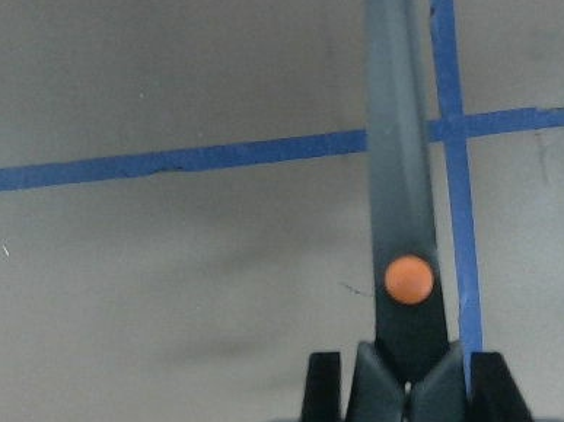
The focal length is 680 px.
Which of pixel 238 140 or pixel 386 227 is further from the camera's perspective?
pixel 238 140

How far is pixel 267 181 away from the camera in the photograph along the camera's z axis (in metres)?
0.302

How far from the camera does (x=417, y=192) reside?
138mm

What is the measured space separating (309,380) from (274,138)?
171 mm

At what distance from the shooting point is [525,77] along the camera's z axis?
285 millimetres

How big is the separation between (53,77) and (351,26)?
0.418 ft

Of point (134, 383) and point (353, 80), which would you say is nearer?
point (353, 80)

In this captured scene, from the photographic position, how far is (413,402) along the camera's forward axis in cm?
14.2

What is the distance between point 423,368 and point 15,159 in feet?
0.744

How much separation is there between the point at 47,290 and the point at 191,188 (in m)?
0.081

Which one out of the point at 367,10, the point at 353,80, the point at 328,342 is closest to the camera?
the point at 367,10

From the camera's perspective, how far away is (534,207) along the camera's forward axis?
296 millimetres

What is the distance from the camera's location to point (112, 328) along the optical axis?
1.055 ft

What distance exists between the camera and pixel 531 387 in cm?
31.3

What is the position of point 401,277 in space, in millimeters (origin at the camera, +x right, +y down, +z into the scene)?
(25, 14, 140)

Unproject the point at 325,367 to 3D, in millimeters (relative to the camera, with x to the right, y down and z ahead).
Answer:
(9, 34, 146)

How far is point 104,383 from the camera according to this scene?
327mm

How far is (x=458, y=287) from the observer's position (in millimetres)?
306

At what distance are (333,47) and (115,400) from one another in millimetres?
191

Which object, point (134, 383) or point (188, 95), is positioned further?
point (134, 383)

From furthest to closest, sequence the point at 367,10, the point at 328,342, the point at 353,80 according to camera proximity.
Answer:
the point at 328,342 → the point at 353,80 → the point at 367,10

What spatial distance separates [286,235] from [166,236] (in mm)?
53

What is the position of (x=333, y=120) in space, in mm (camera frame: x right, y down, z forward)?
(22, -39, 295)
